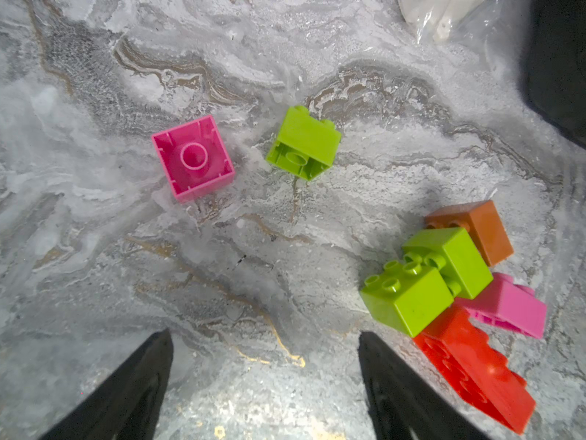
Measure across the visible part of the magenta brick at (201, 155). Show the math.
True span ~ 3.2 cm
Opposite edges: (164, 170), (224, 147)
Span in pixels = sqrt((224 - 164)**2 + (170 - 147)**2) = 64 px
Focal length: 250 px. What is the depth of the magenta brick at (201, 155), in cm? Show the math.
Distance from the camera = focal length * true span / span in pixels = 250 * 3.2 / 64 = 12.5 cm
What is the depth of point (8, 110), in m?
0.130
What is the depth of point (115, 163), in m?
0.136
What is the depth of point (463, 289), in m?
0.132
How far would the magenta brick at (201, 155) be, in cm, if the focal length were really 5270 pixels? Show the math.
Distance from the camera = focal length * true span / span in pixels = 5270 * 3.2 / 64 = 263.5 cm
